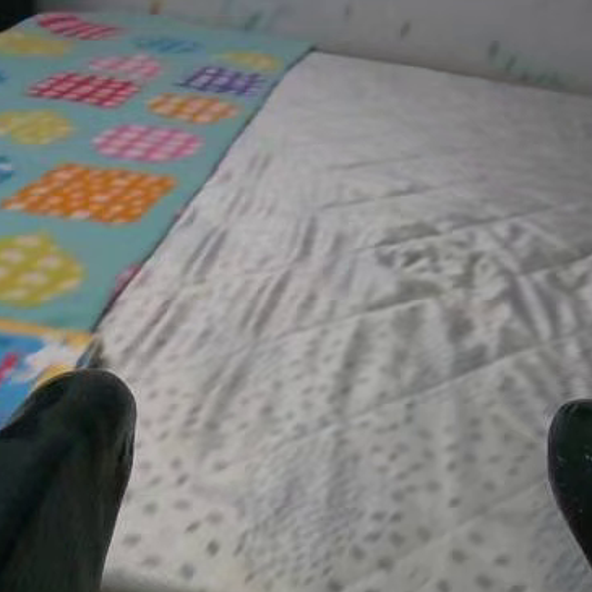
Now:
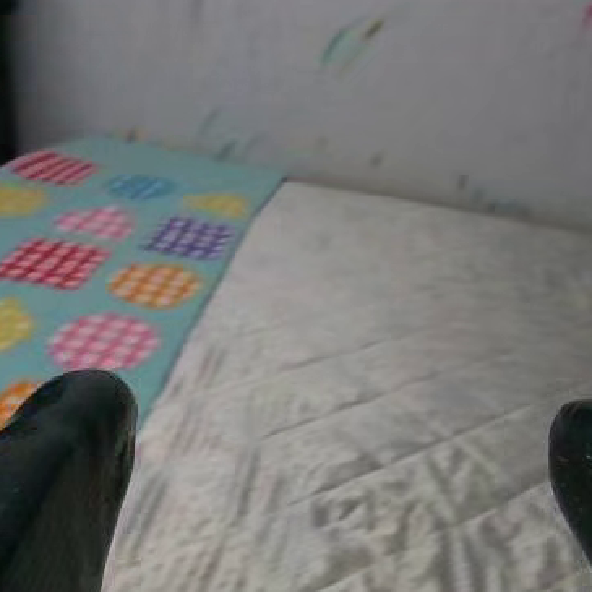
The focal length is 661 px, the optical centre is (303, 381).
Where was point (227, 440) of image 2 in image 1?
[283, 209]
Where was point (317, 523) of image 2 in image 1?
[382, 264]
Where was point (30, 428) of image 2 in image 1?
on the gripper
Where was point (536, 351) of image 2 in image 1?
[582, 170]
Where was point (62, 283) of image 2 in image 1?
[100, 102]
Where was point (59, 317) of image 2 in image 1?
[100, 124]
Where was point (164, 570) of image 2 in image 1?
[233, 286]
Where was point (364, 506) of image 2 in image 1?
[426, 259]
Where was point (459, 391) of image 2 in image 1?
[510, 191]
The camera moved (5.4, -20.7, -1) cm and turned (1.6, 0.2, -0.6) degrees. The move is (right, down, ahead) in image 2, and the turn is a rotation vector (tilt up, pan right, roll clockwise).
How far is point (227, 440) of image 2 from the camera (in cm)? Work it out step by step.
Match in image 1: (283, 209)
Lens distortion: small
Without the rotation = (283, 209) rotated by (-1.6, -0.2, 0.6) degrees = (283, 228)
Disparity in y = 228 − 440 = -212 px
Pixels from centre = 228 − 381 = -153 px
Depth = (focal length × move down − pixels from centre × move ahead) / disparity = (661 × (-20.7) − (-153) × (-1)) / (-212) = (-13682.7 − 153) / (-212) = -13835.7 / (-212) = 65.3 cm
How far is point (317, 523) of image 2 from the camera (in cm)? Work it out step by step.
Match in image 1: (382, 264)
Lens distortion: small
Without the rotation = (382, 264) rotated by (-1.6, -0.2, 0.6) degrees = (380, 284)
Disparity in y = 284 − 523 = -239 px
Pixels from centre = 284 − 381 = -97 px
Depth = (focal length × move down − pixels from centre × move ahead) / disparity = (661 × (-20.7) − (-97) × (-1)) / (-239) = (-13682.7 − 97) / (-239) = -13779.7 / (-239) = 57.7 cm
